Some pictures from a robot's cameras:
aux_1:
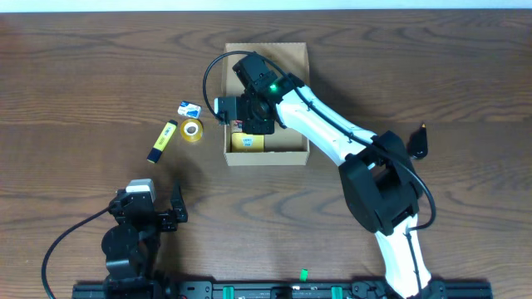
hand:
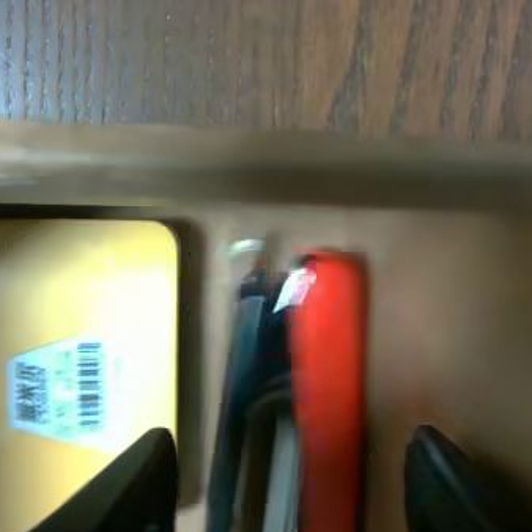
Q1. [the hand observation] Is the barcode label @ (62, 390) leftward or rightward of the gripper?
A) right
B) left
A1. B) left

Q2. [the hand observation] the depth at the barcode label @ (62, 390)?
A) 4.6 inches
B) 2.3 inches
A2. A) 4.6 inches

